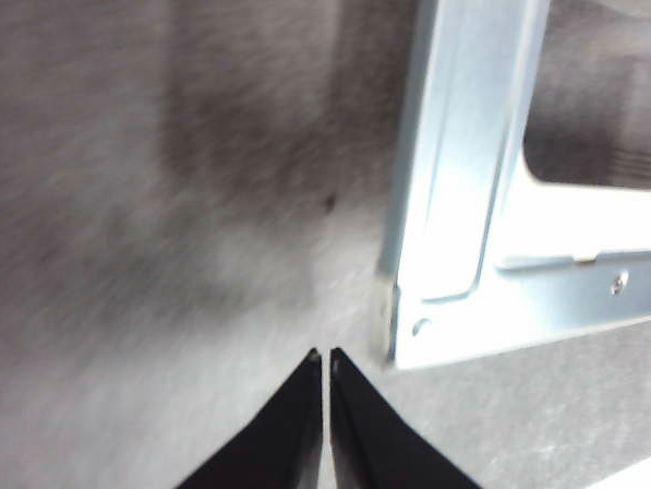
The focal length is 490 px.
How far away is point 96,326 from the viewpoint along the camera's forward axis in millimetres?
115

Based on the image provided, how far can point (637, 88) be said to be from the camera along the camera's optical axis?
197 mm

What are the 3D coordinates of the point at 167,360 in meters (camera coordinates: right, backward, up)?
(-0.040, -0.126, -0.030)

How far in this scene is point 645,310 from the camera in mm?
155

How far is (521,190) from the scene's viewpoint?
0.117 m

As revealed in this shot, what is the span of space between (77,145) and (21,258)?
2.6 centimetres

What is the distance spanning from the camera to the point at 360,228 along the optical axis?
0.147m

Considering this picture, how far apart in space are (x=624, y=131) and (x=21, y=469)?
23.0cm

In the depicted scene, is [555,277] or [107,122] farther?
[555,277]

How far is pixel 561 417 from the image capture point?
238 millimetres

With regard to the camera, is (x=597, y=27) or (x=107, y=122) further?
(x=597, y=27)

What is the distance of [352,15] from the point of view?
12.8 centimetres

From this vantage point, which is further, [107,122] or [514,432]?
[514,432]

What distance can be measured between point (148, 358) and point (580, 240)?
0.384 ft

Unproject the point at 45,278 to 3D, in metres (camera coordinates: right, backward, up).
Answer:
(-0.060, -0.107, -0.007)

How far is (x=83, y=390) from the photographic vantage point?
117mm

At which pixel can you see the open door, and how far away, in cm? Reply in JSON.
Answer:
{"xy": [449, 257], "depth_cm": 10.8}
